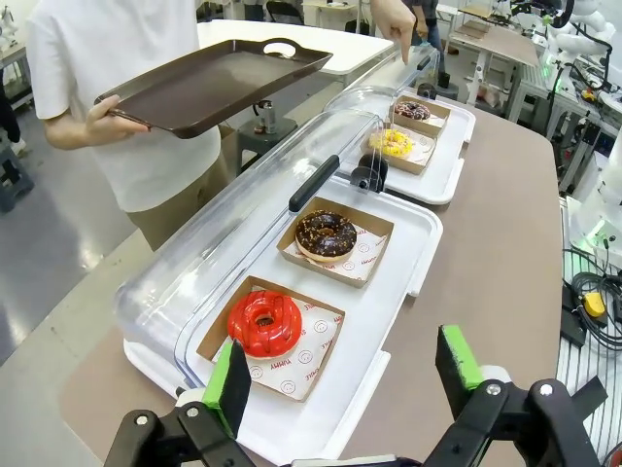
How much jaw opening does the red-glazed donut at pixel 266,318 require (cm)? Around 8.9 cm, I'd say.
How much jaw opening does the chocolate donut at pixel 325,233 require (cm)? Around 9.0 cm, I'd say.
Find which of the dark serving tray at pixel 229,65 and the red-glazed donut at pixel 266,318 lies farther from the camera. The dark serving tray is deeper.
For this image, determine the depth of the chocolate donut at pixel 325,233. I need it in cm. It's 52.4 cm away.
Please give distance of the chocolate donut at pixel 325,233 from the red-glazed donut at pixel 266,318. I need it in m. Just about 0.161 m.
